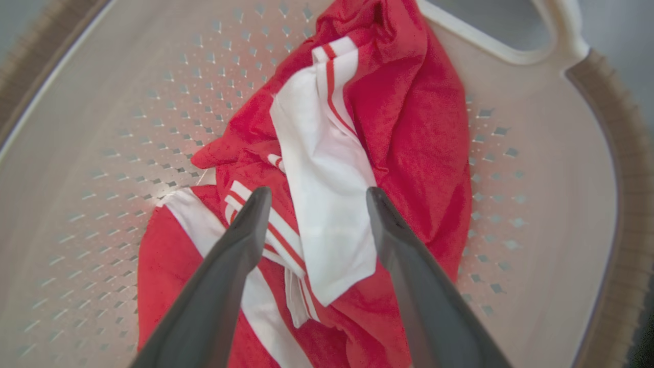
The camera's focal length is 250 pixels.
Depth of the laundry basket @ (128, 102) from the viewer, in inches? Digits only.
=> 5.3
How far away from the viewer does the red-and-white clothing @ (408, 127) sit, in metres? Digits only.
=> 0.147
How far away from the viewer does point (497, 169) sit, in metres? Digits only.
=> 0.135
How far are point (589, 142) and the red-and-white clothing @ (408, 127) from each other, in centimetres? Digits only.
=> 7.9
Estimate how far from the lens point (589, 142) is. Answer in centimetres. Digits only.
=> 9.4
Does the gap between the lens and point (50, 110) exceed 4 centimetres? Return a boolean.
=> True
